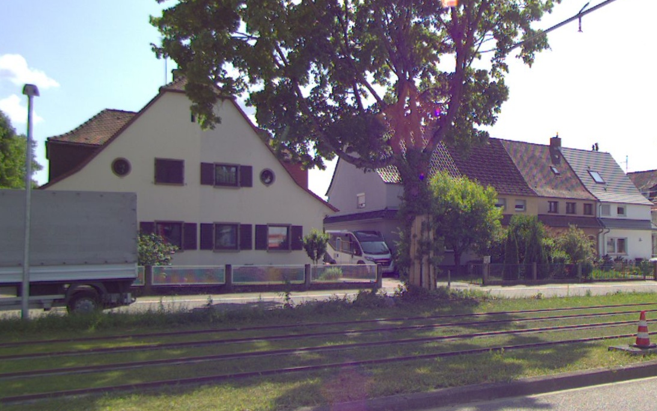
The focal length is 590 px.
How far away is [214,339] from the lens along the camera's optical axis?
398 inches

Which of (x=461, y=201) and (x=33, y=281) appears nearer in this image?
(x=33, y=281)

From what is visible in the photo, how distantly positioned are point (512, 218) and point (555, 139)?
19.0 m

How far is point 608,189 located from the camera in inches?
1843

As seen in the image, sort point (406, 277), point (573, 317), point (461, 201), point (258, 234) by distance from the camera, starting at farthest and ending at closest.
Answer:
1. point (461, 201)
2. point (258, 234)
3. point (406, 277)
4. point (573, 317)

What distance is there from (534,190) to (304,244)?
21.3m

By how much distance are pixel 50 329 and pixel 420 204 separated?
33.3ft

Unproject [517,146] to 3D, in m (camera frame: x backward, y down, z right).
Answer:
(-46.99, -4.63, 15.37)

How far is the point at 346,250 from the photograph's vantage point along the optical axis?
1405 inches

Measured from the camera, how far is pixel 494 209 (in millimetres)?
33846

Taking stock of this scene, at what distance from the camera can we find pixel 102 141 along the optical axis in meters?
27.3

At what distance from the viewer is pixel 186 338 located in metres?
10.1

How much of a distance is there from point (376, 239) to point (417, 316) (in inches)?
910

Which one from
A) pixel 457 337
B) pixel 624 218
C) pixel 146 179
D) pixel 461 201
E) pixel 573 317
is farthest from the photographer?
pixel 624 218

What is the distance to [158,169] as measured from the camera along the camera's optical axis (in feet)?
92.5

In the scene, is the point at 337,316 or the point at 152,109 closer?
the point at 337,316

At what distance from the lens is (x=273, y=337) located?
10.5 m

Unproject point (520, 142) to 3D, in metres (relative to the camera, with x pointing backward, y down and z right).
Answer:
(-47.54, -4.99, 15.84)

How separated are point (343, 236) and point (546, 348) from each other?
27767 millimetres

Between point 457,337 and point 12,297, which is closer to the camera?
point 457,337

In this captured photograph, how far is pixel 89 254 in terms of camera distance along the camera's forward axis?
13.8m

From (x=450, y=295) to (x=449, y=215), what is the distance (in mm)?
17750

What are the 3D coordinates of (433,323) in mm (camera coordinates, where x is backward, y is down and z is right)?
(-11898, 2322, 2162)
